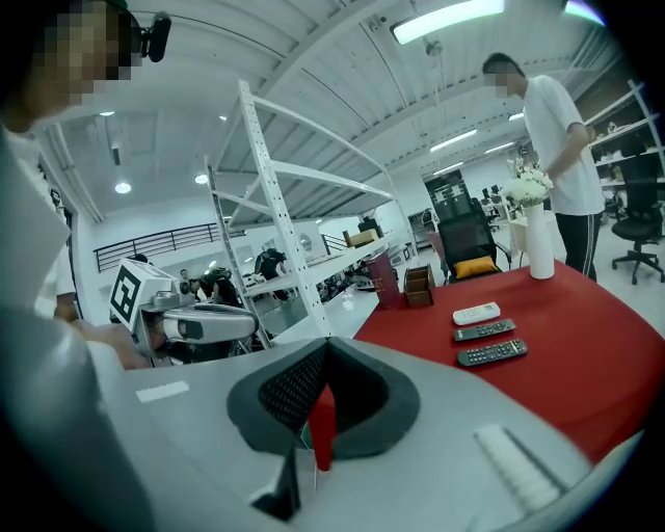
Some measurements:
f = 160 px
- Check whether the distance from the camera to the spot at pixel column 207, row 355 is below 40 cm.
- yes
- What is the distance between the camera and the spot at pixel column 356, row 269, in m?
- 1.565 m
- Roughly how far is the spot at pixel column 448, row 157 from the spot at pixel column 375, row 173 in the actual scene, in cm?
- 457.5 cm
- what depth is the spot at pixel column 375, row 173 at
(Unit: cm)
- 194.1 cm
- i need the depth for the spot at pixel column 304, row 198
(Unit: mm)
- 988 mm
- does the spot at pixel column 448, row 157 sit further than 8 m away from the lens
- no
